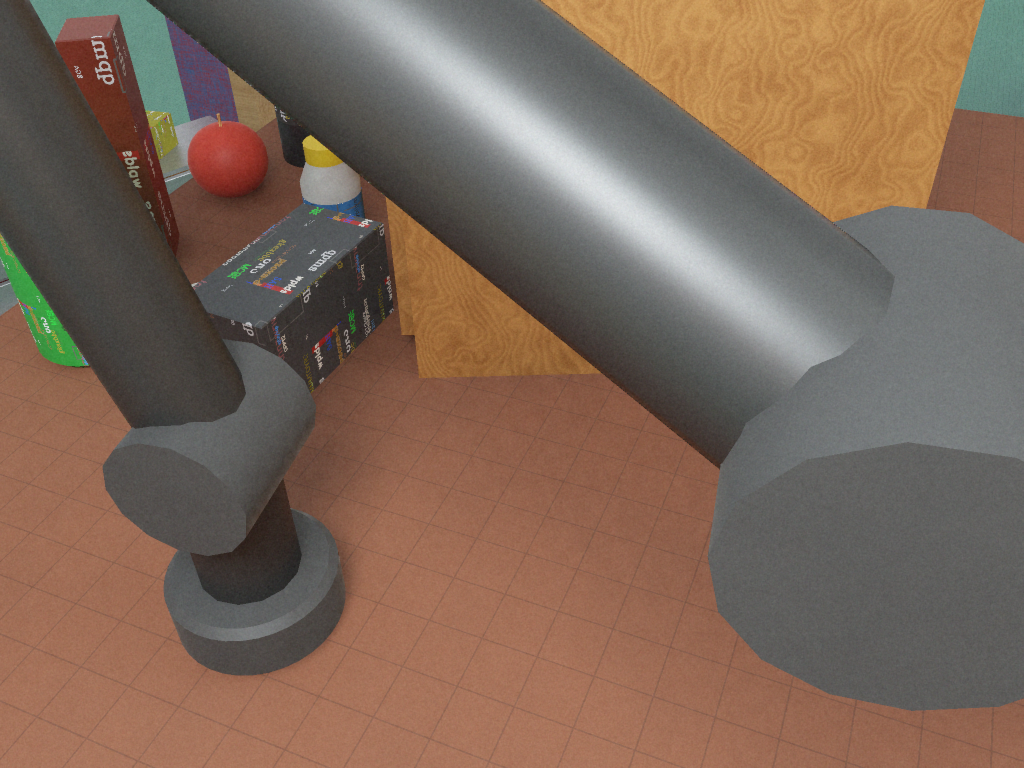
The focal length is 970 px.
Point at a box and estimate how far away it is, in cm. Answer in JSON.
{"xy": [304, 290], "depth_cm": 58.5}
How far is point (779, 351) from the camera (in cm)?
16.1
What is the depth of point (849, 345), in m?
0.159
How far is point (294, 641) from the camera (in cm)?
45.3
